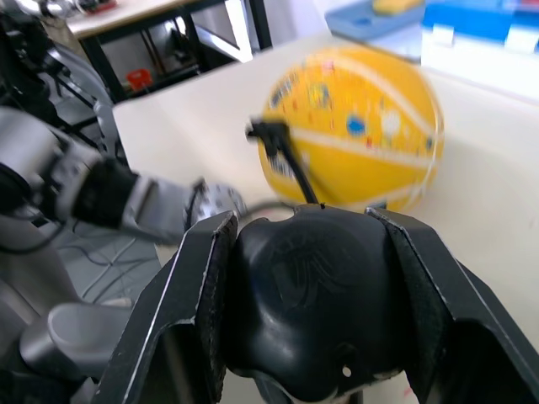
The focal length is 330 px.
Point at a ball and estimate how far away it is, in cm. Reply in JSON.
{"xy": [360, 109], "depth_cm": 24.5}
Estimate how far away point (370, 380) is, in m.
0.06
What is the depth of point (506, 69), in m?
0.45
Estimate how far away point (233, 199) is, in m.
0.30
